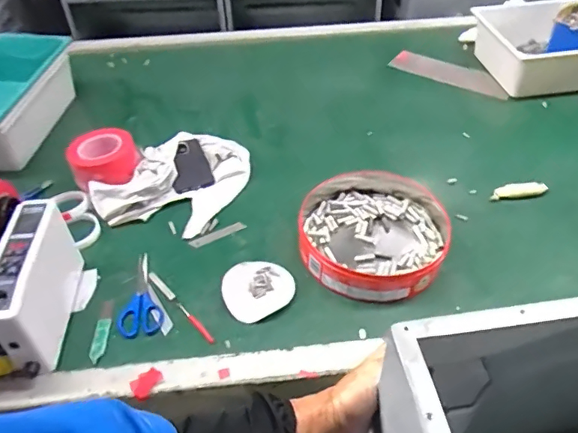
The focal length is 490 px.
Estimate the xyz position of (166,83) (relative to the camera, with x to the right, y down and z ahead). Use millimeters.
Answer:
(-367, -397, 1471)

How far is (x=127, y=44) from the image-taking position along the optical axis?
4.917 feet

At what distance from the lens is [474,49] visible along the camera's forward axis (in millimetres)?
1254

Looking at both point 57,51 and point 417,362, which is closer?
point 417,362

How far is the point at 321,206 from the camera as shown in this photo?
92.1cm

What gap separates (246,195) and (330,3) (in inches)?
39.59

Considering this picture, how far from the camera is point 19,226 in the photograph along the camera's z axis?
2.414 feet

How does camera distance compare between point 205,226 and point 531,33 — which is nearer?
point 205,226

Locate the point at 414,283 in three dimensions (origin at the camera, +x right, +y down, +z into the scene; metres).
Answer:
(0.193, 0.103, 0.746)

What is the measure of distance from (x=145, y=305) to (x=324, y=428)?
1.443ft

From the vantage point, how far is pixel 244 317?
77.2 cm

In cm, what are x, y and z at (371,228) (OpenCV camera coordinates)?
(14.8, 2.2, 87.8)

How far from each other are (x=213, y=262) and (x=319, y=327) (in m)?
0.224

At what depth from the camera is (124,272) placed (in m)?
0.857

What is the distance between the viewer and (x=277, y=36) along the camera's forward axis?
4.764ft

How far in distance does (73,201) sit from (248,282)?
1.346 feet

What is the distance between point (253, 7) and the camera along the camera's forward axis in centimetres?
169.9

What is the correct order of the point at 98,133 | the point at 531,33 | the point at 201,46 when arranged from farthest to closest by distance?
the point at 201,46 > the point at 531,33 > the point at 98,133

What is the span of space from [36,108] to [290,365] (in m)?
0.863

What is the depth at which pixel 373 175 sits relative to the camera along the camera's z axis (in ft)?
3.243

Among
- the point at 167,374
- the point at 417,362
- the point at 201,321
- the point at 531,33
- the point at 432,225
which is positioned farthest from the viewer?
the point at 531,33

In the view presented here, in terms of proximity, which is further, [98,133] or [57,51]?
[57,51]

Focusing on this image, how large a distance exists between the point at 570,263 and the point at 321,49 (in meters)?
0.933
